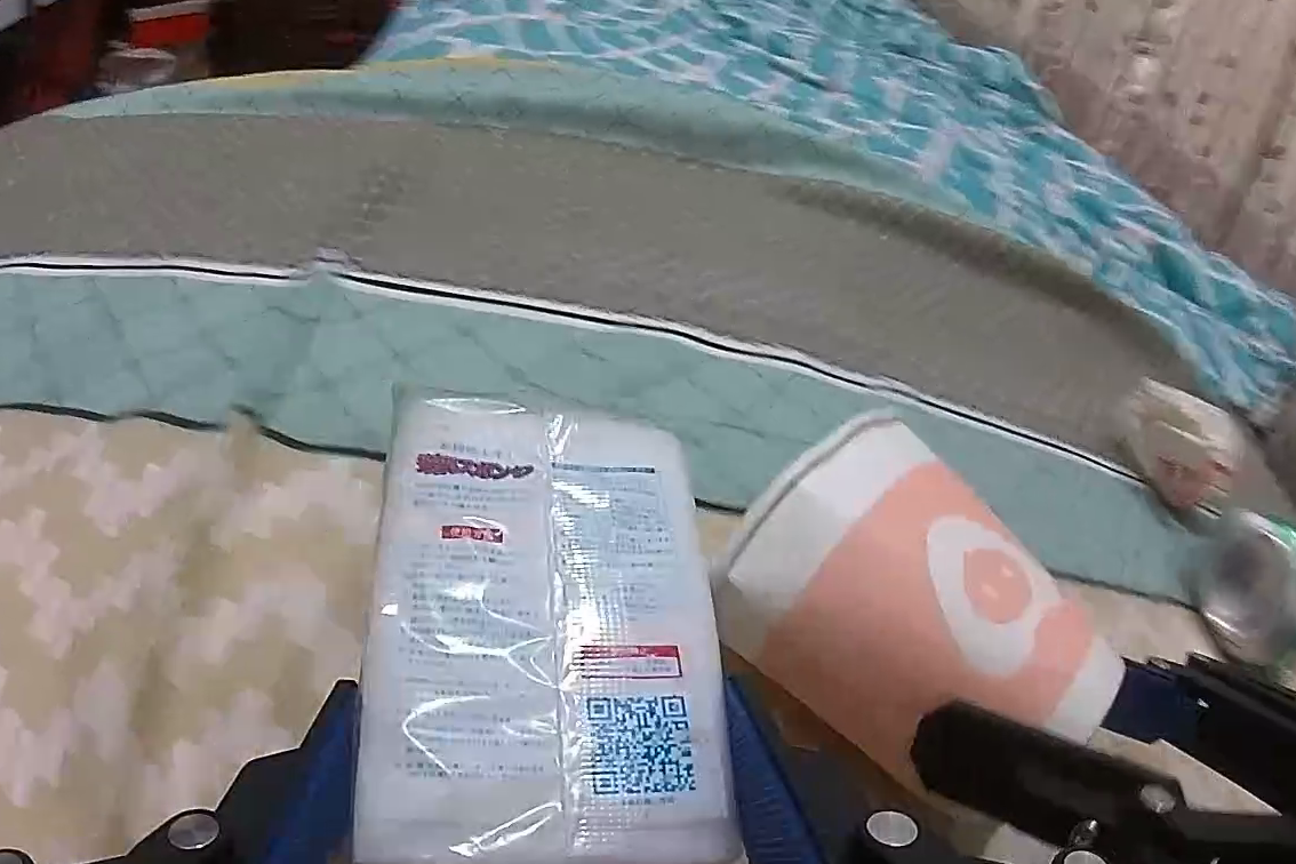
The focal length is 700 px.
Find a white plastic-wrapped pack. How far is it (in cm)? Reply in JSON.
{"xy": [540, 649], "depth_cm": 10.6}
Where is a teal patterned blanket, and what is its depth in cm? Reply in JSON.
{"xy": [735, 22], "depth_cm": 99.4}
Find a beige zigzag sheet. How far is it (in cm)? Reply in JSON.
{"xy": [50, 581], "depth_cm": 13.7}
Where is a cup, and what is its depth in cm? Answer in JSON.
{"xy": [894, 604], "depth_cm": 12.2}
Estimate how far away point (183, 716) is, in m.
0.127
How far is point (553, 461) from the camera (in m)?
0.132
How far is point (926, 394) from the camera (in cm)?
26.3
